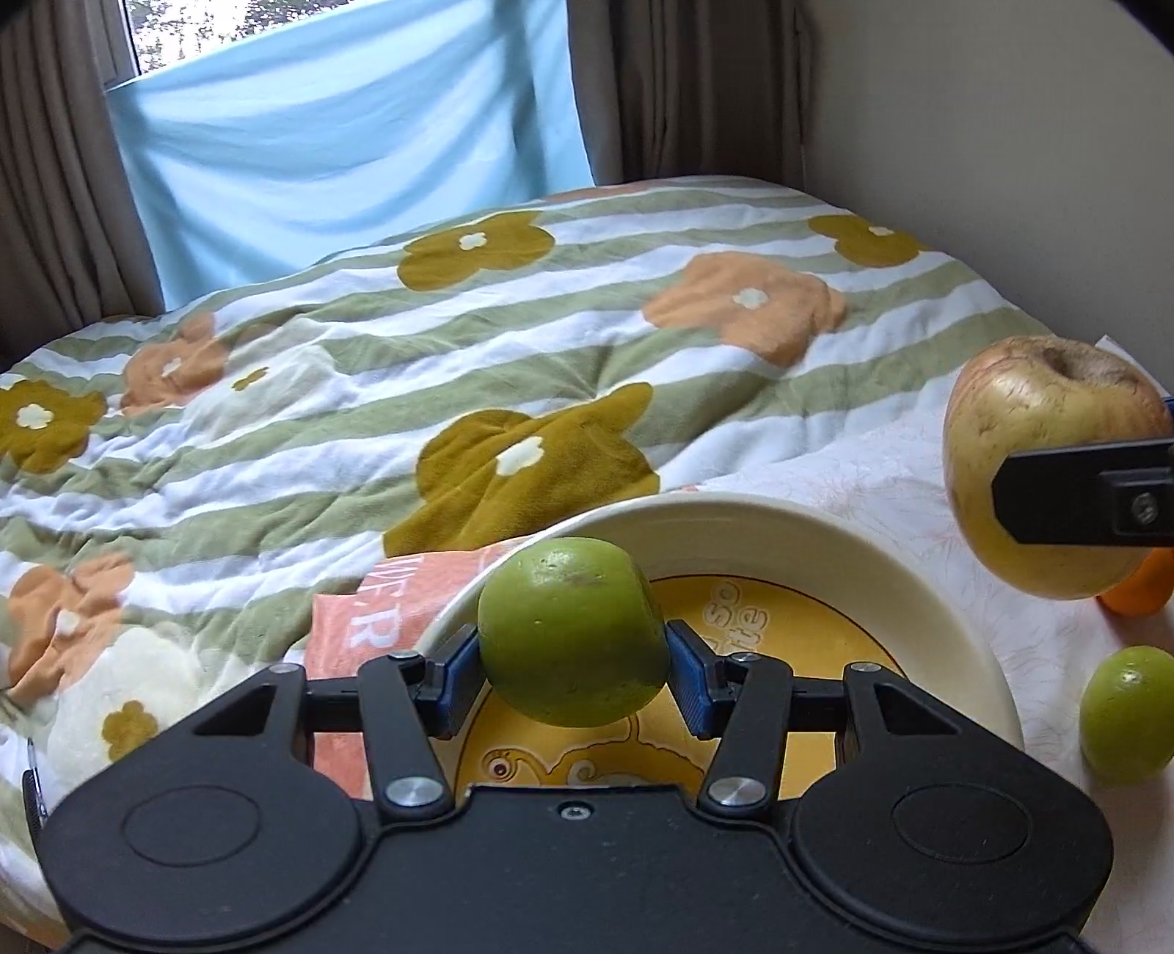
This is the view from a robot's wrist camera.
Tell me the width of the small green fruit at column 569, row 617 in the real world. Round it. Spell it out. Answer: Four centimetres.
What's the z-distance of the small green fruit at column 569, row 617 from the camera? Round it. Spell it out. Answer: Twelve centimetres.
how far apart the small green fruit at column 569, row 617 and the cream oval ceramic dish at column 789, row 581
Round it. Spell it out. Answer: Ten centimetres.
